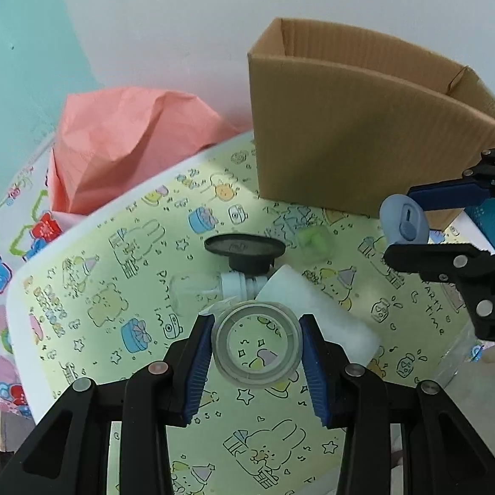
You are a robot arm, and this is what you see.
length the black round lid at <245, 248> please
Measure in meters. 0.060 m.
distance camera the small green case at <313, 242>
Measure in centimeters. 24.0 cm.
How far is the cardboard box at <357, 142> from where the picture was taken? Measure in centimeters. 17.4 cm.
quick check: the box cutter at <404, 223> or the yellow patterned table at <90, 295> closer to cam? The box cutter.
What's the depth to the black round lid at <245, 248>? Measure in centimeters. 21.7 cm.
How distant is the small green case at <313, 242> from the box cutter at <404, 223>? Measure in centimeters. 12.6 cm.
